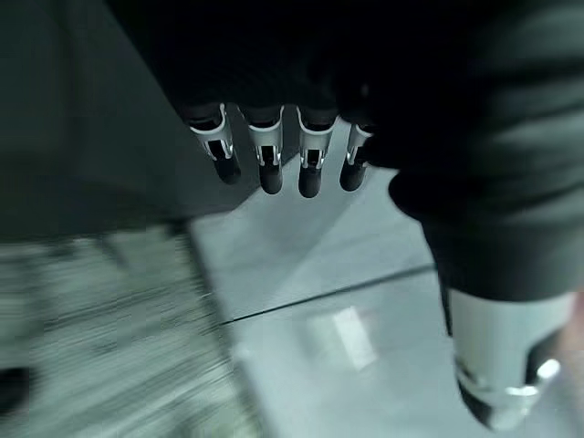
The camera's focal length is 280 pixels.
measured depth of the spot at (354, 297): 41.9 cm.
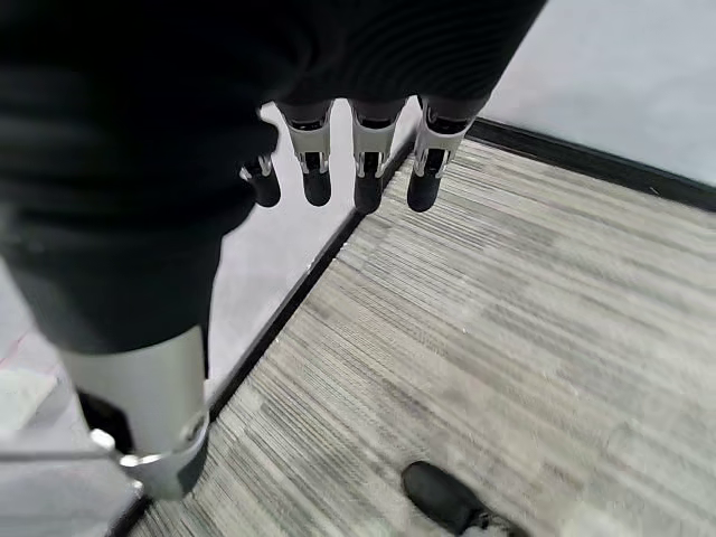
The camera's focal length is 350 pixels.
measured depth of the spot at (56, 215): 4.3 cm.
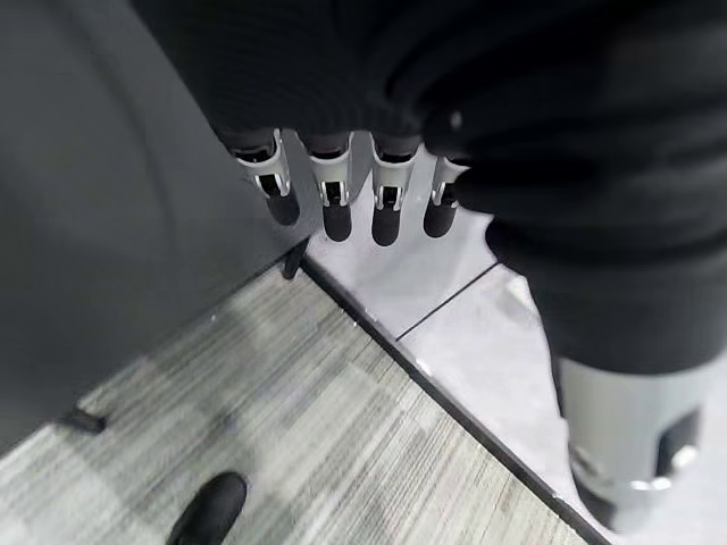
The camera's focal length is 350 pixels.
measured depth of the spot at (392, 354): 73.3 cm.
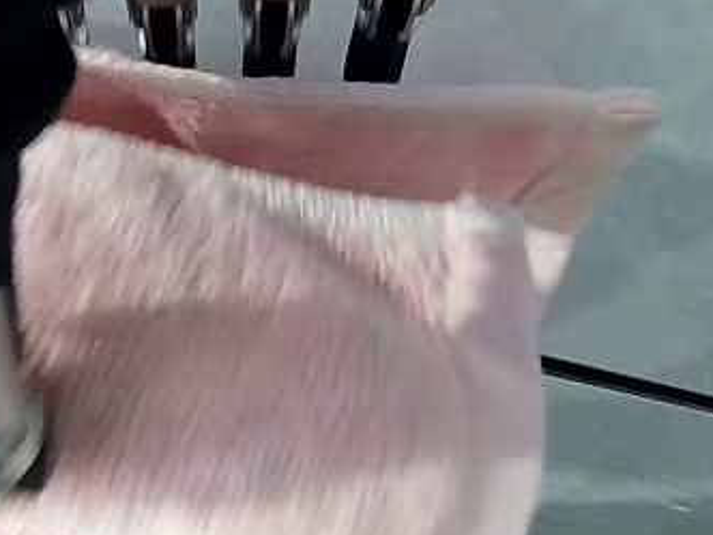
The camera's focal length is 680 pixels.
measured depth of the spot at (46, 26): 6.3 cm.
